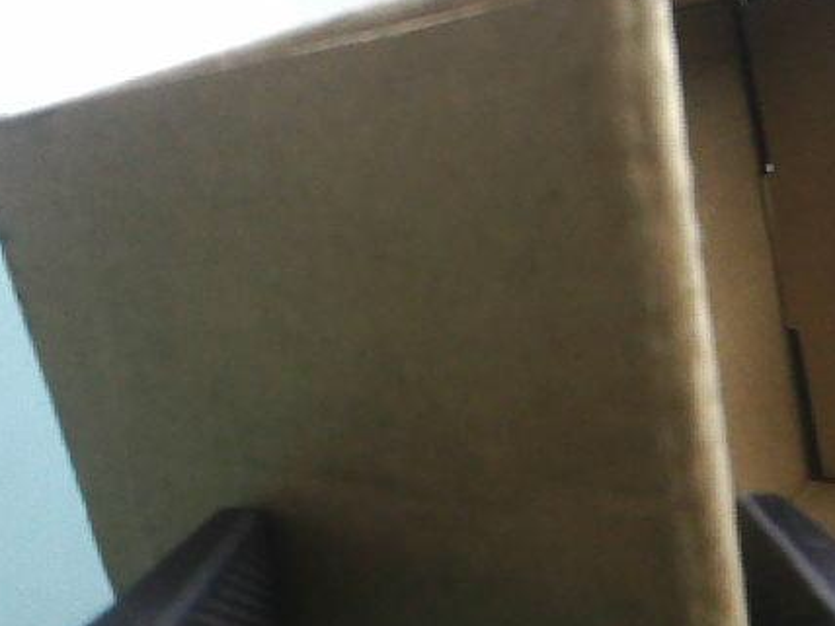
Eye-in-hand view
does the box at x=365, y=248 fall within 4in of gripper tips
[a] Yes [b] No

a

